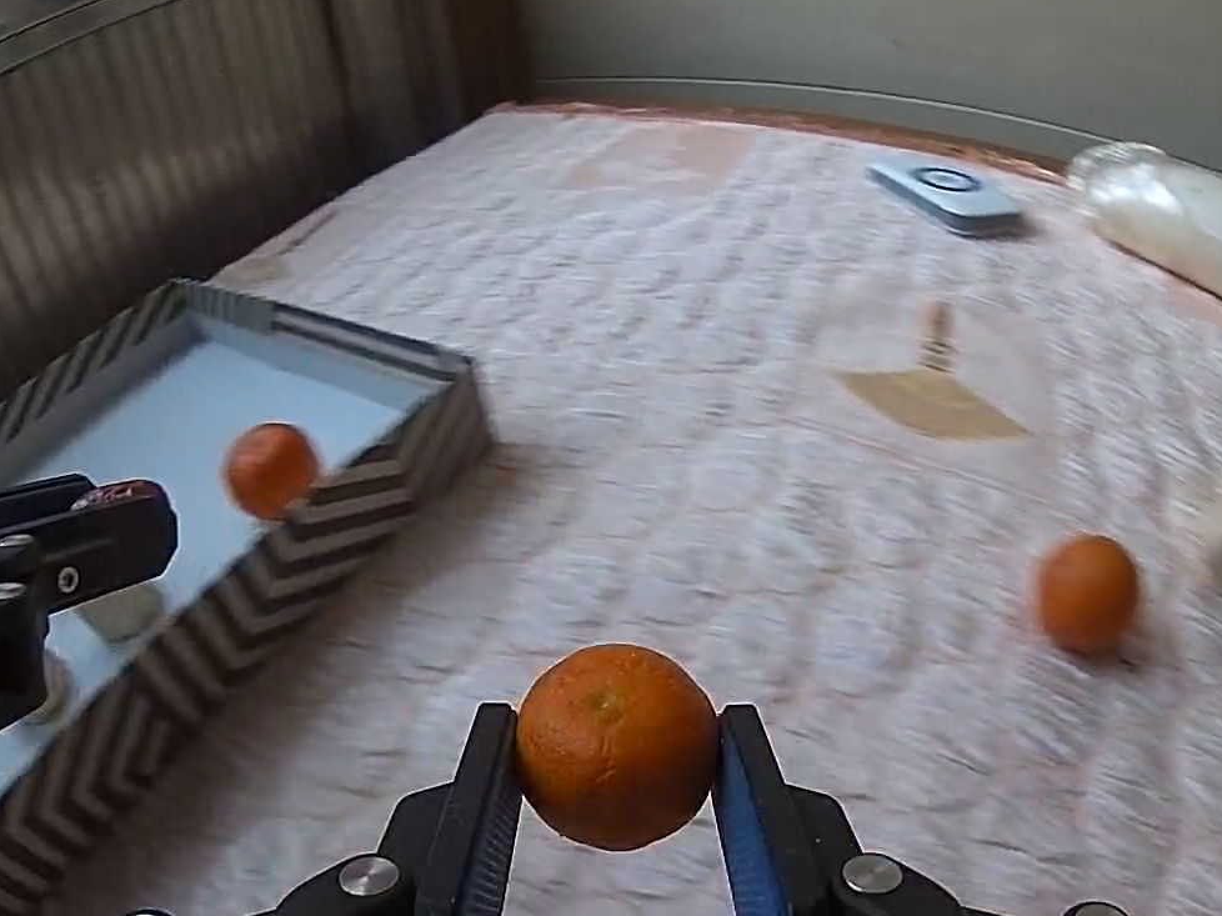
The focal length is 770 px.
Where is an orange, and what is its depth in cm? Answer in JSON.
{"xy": [620, 737], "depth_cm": 10.5}
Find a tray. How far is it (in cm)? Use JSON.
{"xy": [196, 365], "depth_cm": 34.3}
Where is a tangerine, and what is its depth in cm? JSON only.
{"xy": [1085, 591], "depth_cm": 17.3}
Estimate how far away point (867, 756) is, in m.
0.176
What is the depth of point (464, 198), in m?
0.467
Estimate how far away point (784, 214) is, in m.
0.400
